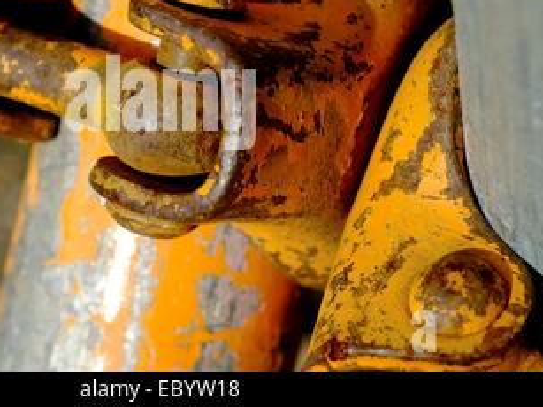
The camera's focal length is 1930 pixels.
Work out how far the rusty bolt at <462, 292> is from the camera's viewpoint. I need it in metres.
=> It's about 0.28m away.
